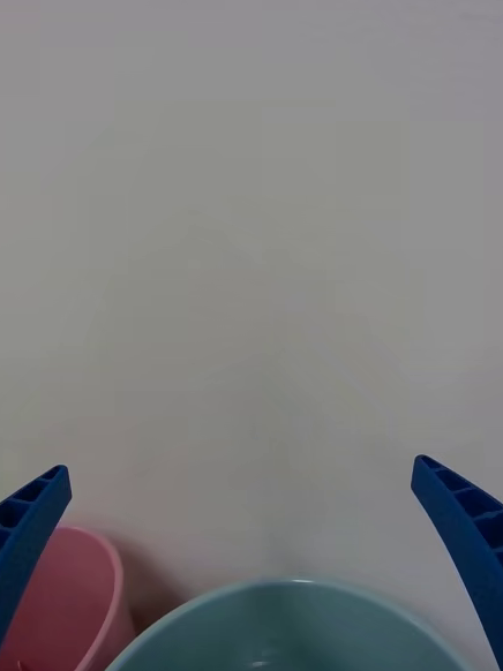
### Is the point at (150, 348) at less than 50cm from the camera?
Yes

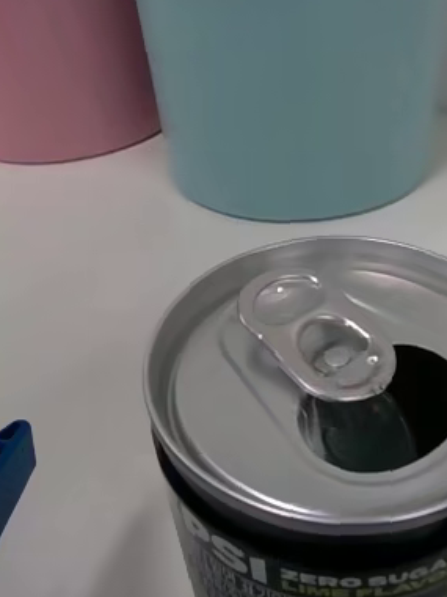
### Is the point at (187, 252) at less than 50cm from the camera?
Yes

